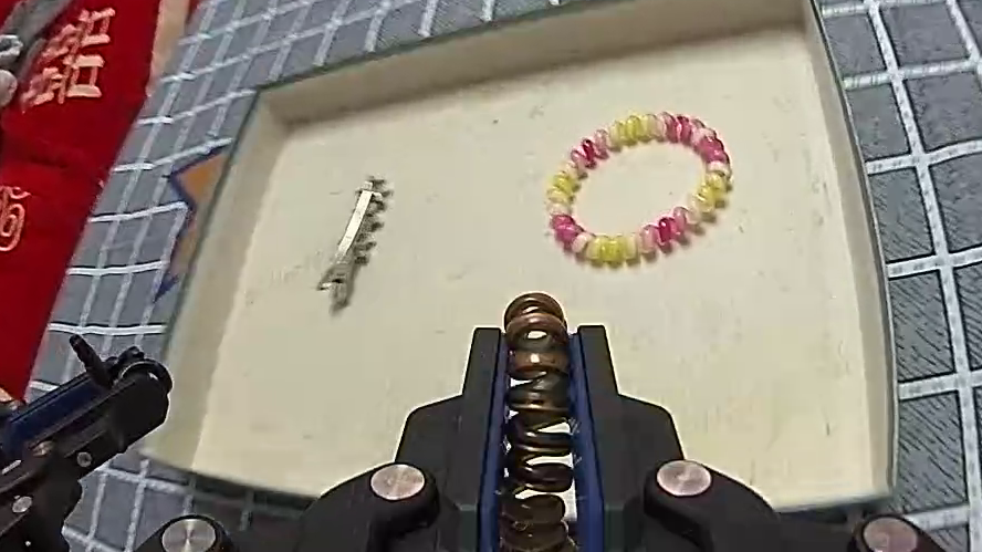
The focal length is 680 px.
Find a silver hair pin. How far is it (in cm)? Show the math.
Location: (353, 246)
Opposite edges: (332, 298), (383, 179)
Size in pixels = √((383 - 332)² + (298 - 179)²) = 129 px
Actual size ≈ 6.1 cm
Depth = focal length · actual size / size in pixels = 680 · 6.1 / 129 = 32.2 cm
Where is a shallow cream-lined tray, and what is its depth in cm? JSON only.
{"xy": [853, 199], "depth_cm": 21.2}
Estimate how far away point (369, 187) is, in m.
0.31
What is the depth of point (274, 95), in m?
0.36
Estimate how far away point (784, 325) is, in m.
0.21
